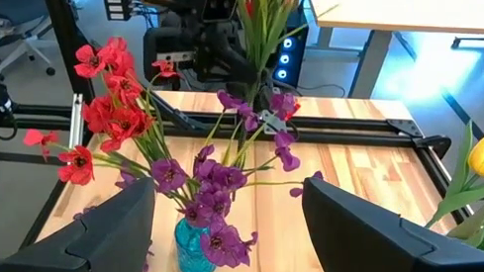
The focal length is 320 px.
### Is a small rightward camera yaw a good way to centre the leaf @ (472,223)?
yes

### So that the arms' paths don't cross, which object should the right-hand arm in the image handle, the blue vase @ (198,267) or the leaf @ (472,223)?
the leaf

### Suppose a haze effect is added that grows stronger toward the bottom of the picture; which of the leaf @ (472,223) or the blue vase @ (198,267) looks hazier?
the blue vase

